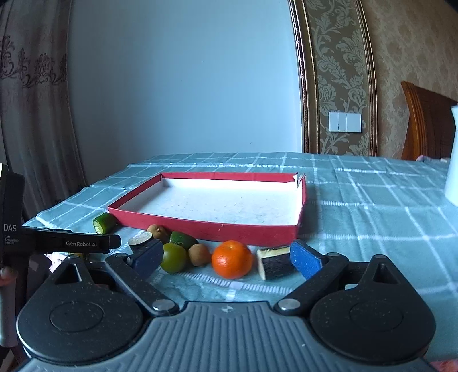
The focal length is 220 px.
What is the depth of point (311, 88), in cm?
77.7
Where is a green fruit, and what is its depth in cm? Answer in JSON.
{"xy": [174, 257], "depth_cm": 22.2}
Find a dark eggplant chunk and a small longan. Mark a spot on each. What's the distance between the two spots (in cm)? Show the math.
Dark eggplant chunk: pixel (275, 262), depth ≈ 19.9 cm
Small longan: pixel (199, 254), depth ≈ 23.5 cm
Gap across the image ≈ 7.8 cm
Depth gap = 23.5 − 19.9 = 3.6 cm
Straight-line distance = √(gap across the image² + depth gap²) = √(7.8² + 3.6²) = 8.6 cm
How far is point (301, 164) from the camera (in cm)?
57.1
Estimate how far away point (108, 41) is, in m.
0.806
